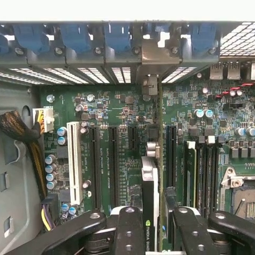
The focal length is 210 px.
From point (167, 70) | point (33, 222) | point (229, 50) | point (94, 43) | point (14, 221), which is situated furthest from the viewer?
point (33, 222)

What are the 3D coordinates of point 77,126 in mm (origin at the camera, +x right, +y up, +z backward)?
(-51, 1, -216)

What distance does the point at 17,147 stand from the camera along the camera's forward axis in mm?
180

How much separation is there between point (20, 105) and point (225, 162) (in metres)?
0.217

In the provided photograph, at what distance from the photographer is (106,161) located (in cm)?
22.8

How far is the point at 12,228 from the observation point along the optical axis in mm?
182

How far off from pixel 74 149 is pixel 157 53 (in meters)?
0.142

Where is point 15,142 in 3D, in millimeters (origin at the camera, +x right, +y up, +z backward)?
(-93, -13, -179)

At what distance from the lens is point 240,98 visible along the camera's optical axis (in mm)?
217

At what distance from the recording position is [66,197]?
0.230 m

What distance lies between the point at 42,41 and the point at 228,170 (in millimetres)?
215

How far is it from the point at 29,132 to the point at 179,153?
147mm

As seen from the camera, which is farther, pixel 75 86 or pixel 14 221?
pixel 75 86

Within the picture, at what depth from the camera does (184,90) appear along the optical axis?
0.719 ft

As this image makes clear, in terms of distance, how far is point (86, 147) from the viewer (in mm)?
227

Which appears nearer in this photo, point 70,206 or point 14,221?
point 14,221

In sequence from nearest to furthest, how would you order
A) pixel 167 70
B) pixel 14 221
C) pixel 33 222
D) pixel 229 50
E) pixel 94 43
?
pixel 94 43
pixel 167 70
pixel 229 50
pixel 14 221
pixel 33 222

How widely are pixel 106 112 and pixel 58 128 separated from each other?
53 millimetres

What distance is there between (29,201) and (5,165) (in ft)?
0.184

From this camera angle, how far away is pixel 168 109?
22.2cm

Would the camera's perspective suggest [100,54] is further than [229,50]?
No

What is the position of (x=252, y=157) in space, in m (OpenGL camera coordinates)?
(0.137, -0.032, -0.219)

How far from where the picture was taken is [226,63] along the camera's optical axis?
0.201m
